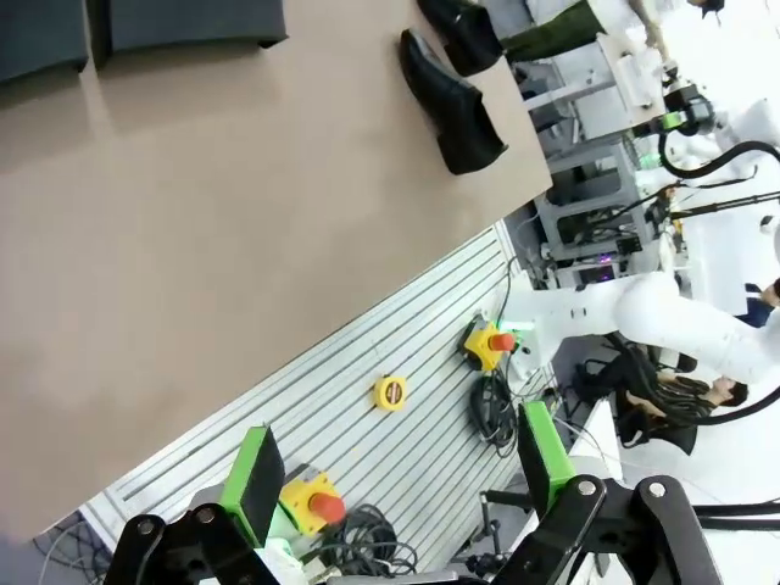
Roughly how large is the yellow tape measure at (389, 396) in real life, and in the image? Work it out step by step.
Actual size ≈ 6.1 cm
Edges: (389, 375), (389, 411)
Size in the image = 411 - 375 = 36 px
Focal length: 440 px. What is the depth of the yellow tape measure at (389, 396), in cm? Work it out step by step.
Depth = focal length * actual size / size in the image = 440 * 6.1 / 36 = 74.6 cm
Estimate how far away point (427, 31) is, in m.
0.738
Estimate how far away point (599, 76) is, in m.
2.037
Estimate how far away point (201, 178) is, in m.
0.436
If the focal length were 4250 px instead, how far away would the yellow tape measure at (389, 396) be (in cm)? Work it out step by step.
Depth = focal length * actual size / size in the image = 4250 * 6.1 / 36 = 720.1 cm
